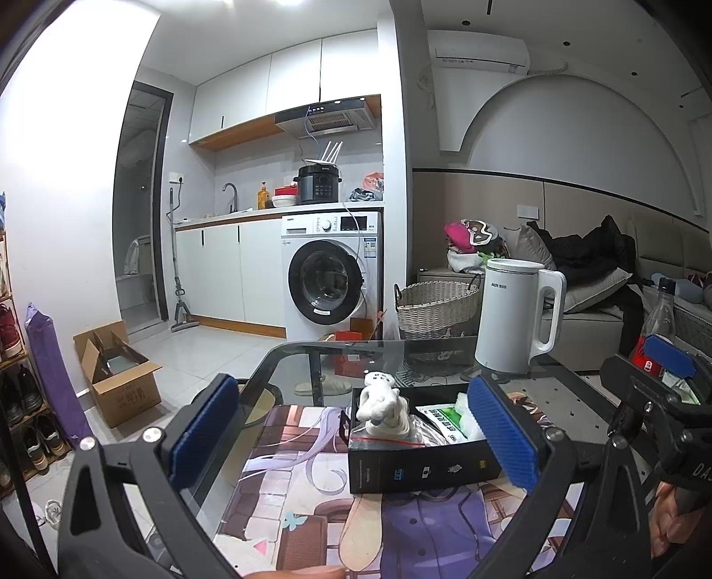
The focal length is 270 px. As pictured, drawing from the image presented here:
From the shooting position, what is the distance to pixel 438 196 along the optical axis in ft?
6.08

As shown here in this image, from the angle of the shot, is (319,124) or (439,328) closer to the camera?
(439,328)

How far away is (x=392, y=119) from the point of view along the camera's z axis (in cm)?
131.7

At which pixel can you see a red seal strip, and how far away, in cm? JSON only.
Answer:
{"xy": [404, 443], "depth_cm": 24.1}

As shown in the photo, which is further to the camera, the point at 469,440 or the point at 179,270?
the point at 179,270

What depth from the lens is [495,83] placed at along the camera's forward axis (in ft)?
4.75

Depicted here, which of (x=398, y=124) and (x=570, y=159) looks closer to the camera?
(x=398, y=124)

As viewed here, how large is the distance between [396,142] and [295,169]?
1077 mm

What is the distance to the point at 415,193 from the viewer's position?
1889 millimetres

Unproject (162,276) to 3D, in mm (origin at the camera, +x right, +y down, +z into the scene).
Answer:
(-1644, -168, 1911)

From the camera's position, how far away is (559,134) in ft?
4.75

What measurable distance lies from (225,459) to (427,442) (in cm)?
25.3

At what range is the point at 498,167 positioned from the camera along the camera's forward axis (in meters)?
1.69

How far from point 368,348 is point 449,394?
372 mm

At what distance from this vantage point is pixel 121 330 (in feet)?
3.25

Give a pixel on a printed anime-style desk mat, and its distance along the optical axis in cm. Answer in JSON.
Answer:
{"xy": [311, 450], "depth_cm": 31.1}

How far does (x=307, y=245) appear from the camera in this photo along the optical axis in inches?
60.09

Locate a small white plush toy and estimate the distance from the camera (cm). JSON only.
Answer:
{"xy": [378, 398], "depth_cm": 26.2}

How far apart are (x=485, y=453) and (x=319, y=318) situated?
1.38 m

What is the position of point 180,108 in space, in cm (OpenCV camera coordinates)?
(-163.3, -175.1, 170.3)
